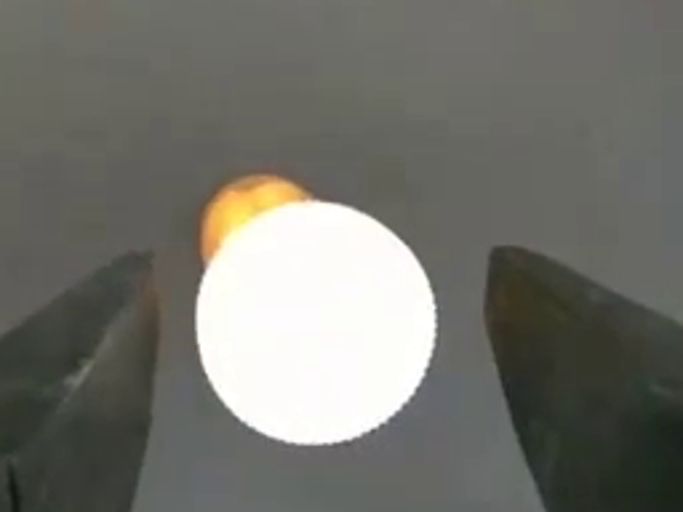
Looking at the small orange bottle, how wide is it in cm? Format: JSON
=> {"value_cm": 2.5}
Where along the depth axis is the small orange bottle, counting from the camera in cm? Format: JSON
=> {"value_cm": 9.2}
